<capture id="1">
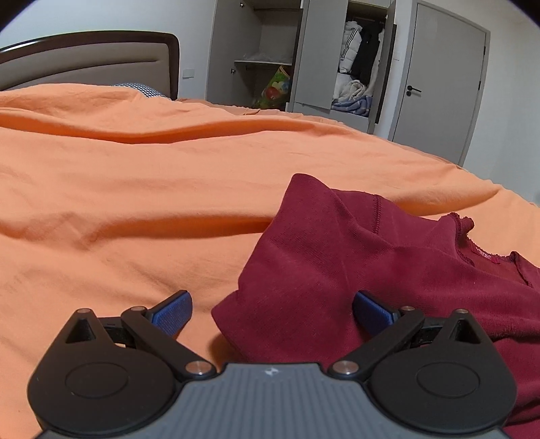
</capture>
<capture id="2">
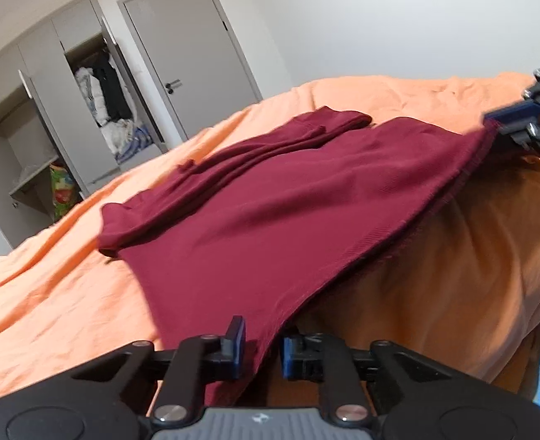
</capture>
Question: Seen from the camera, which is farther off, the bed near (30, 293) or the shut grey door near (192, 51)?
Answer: shut grey door

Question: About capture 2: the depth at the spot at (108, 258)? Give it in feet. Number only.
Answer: 1.1

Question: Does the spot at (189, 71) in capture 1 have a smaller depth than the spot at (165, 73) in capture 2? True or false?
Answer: True.

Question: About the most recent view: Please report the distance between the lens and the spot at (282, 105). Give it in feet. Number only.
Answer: 2.3

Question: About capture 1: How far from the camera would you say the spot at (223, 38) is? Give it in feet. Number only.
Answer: 6.3

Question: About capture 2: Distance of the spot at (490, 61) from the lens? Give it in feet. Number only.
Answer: 3.2

